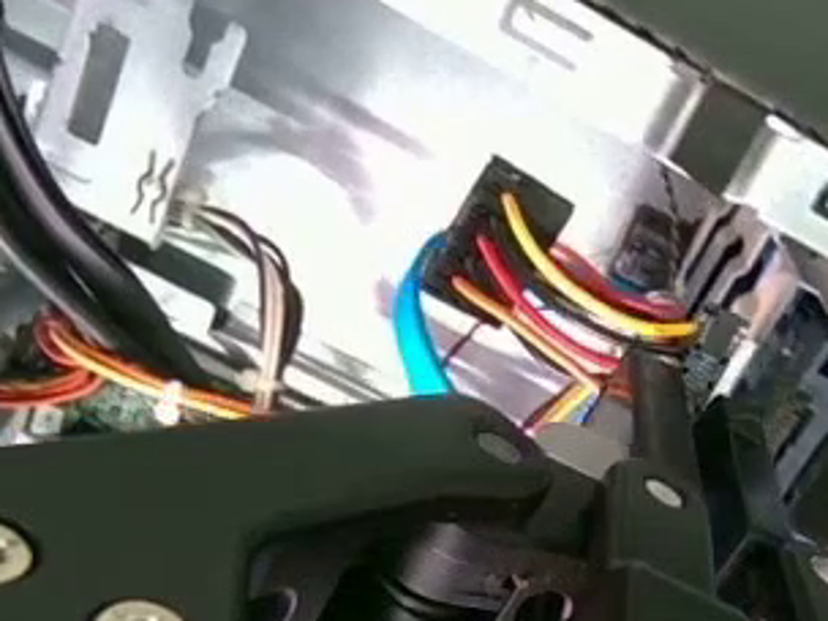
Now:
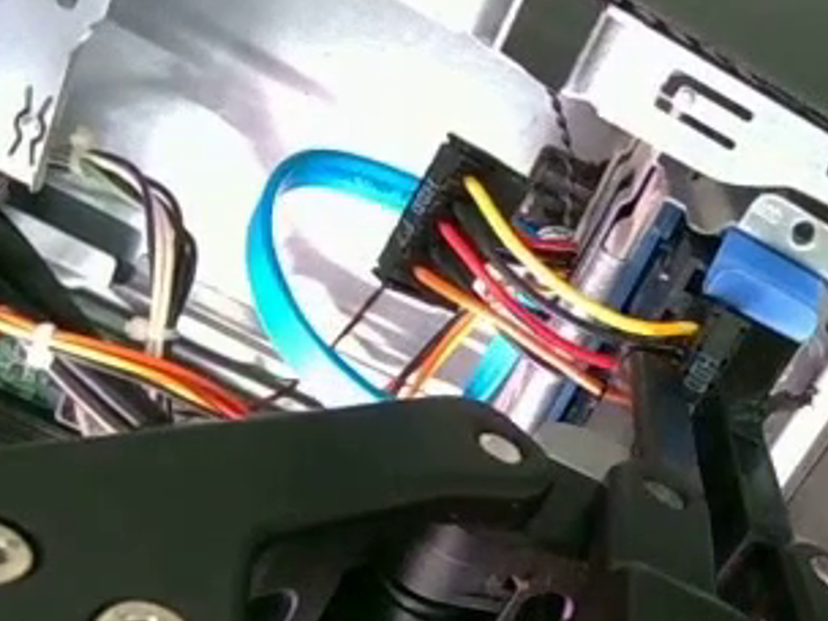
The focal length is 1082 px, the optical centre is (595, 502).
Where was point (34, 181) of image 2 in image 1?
[154, 239]
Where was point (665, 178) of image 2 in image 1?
[791, 260]
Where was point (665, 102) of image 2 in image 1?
[821, 206]
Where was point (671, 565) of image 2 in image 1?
on the gripper
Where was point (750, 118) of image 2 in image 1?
out of view
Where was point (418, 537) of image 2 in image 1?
on the gripper
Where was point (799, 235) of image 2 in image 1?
out of view
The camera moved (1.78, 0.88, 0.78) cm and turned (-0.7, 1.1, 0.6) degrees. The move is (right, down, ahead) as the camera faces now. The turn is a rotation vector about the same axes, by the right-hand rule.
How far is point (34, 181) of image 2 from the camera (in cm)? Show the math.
Match in image 1: (154, 239)
Lens distortion: small
Without the rotation = (154, 239) rotated by (0.7, -1.1, -0.6) degrees = (125, 228)
Shift in x = 125 - 34 = 91 px
Pixels from centre = 125 - 595 = -470 px
Depth = (focal length * move right - pixels from centre * move ahead) / shift = (1082 * 1.78 - (-470) * 0.78) / 91 = (1925.96 - (-366.6)) / 91 = 2292.56 / 91 = 25.2 cm
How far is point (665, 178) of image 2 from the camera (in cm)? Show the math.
Match in image 1: (791, 260)
Lens distortion: small
Without the rotation = (791, 260) rotated by (0.7, -1.1, -0.6) degrees = (768, 245)
Shift in x = 768 - 665 = 103 px
Pixels from centre = 768 - 595 = 173 px
Depth = (focal length * move right - pixels from centre * move ahead) / shift = (1082 * 1.78 - 173 * 0.78) / 103 = (1925.96 - 134.94) / 103 = 1791.02 / 103 = 17.4 cm
